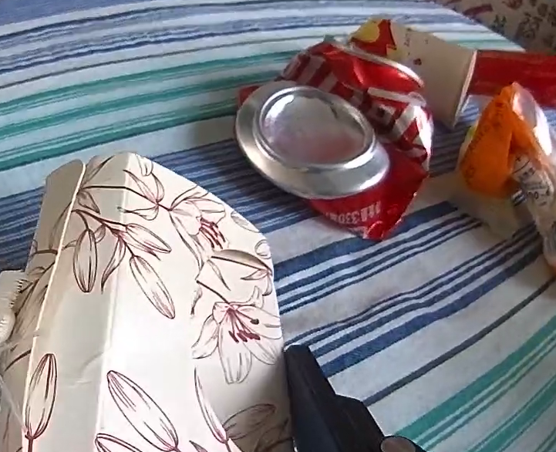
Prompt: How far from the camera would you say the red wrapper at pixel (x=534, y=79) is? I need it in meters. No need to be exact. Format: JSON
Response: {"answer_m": 0.23}

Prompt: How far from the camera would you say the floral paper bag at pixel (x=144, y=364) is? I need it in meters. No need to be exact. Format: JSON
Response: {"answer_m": 0.08}

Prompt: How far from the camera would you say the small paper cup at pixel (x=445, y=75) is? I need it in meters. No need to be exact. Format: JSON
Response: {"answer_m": 0.23}

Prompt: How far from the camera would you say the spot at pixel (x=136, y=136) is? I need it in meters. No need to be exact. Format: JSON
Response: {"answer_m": 0.19}

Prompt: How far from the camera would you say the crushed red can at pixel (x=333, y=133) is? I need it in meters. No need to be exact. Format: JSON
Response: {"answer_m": 0.18}

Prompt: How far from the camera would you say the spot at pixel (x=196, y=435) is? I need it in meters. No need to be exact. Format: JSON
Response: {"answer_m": 0.08}

